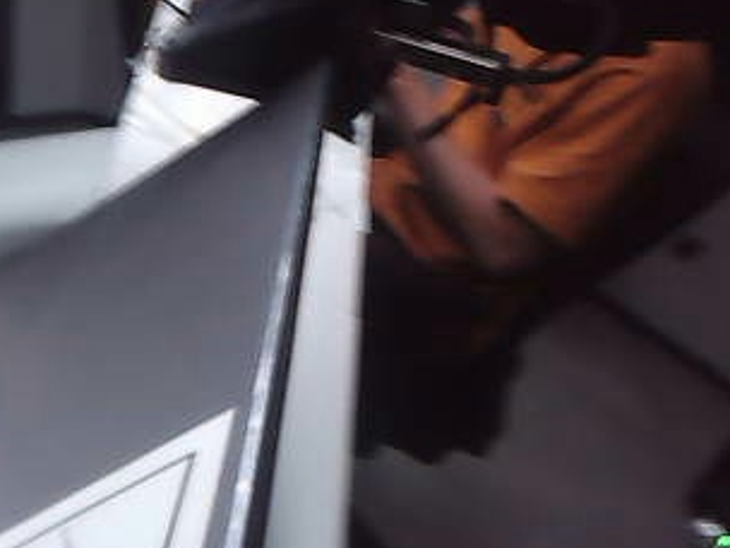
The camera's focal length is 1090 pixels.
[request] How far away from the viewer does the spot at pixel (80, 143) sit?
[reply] 1.8 feet.
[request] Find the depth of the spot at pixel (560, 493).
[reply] 7.1 feet.
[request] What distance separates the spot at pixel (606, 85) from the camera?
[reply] 4.0 feet.
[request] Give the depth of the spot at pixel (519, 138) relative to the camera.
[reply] 4.2 feet.
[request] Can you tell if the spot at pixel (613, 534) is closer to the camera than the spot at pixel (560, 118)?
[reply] No.
